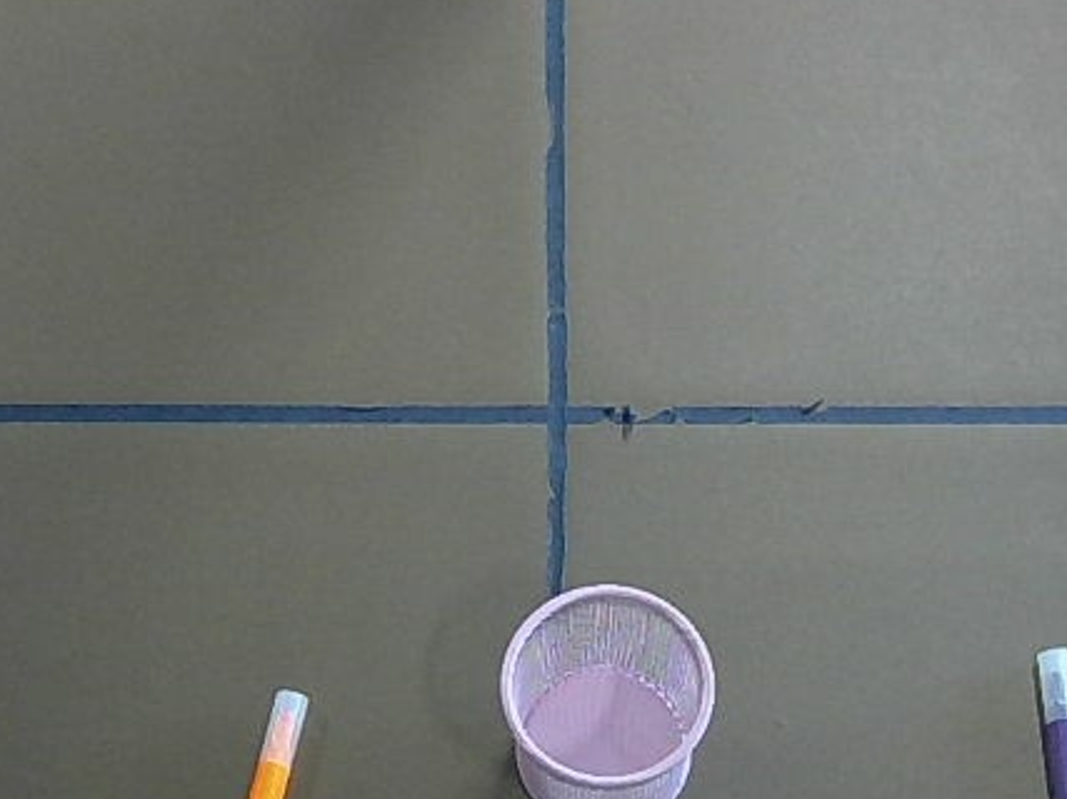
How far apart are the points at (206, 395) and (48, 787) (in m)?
0.22
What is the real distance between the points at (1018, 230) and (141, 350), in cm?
47.0
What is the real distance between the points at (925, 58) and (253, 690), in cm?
51.3
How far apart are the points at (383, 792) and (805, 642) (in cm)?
21.8
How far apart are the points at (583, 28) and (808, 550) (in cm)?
34.0
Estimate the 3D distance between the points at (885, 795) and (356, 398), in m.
0.34
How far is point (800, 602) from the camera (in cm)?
86.3
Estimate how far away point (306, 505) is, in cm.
88.4
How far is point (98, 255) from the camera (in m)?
0.93
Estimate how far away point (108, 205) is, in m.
0.94
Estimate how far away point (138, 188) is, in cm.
94.5
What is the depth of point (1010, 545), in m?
0.88
